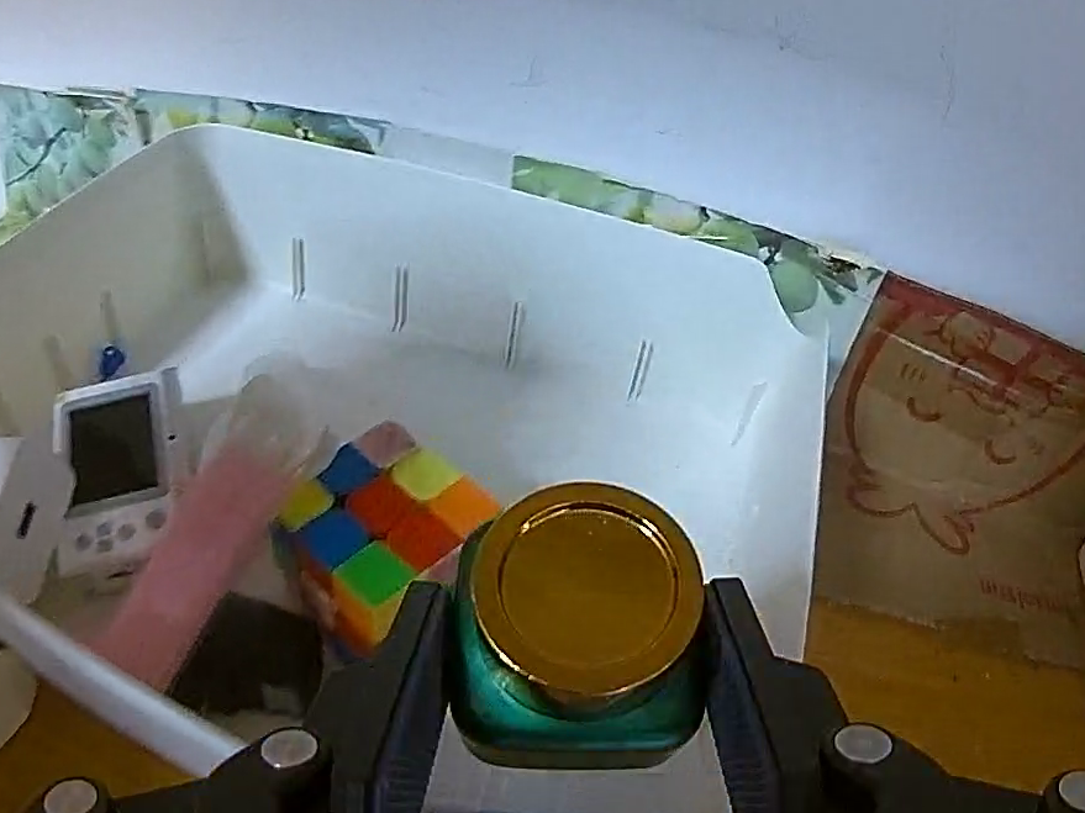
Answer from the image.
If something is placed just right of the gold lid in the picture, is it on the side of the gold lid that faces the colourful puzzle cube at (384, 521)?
no

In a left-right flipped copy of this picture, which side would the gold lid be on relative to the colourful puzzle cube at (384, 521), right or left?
left

